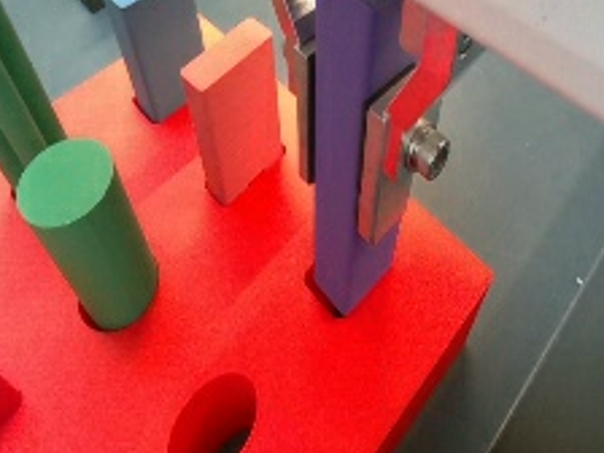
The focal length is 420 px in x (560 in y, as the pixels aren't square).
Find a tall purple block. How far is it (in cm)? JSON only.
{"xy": [354, 144], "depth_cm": 12.6}
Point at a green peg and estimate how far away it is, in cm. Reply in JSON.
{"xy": [84, 235], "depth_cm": 14.3}
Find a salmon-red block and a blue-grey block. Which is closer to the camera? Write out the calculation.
Salmon-red block: pixel (235, 111), depth: about 18.2 cm
Blue-grey block: pixel (155, 41), depth: about 21.0 cm
Comparison: 18.2 < 21.0
Answer: salmon-red block
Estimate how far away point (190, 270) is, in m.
0.19
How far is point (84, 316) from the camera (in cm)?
18.2
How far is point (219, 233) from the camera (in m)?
0.20
